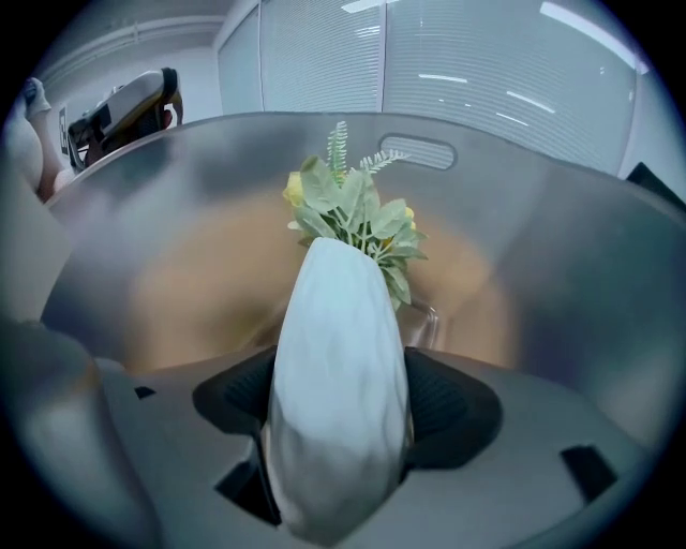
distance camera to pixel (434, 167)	59.9 cm.
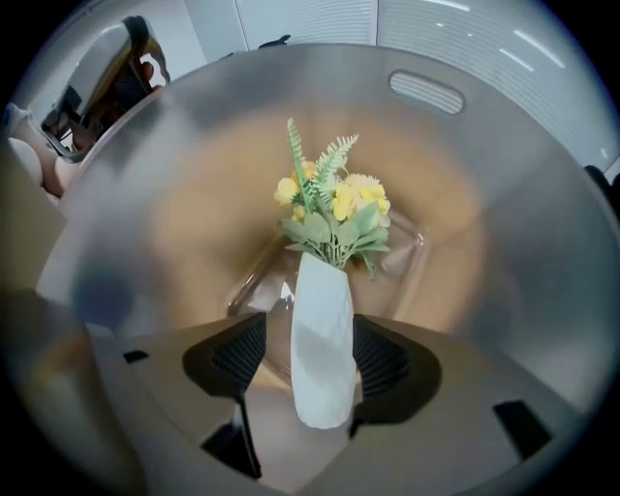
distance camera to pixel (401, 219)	33.1 cm.
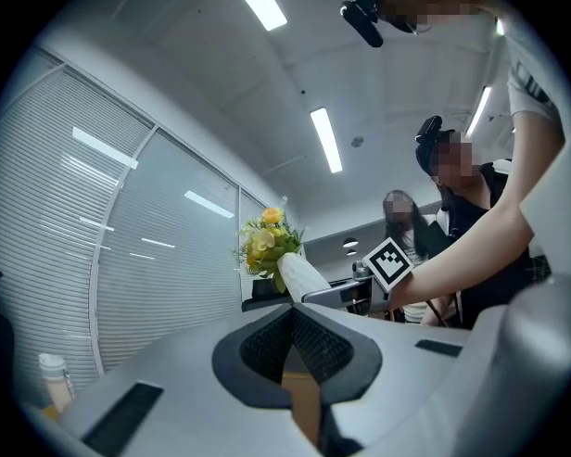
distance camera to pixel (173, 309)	63.7 cm.
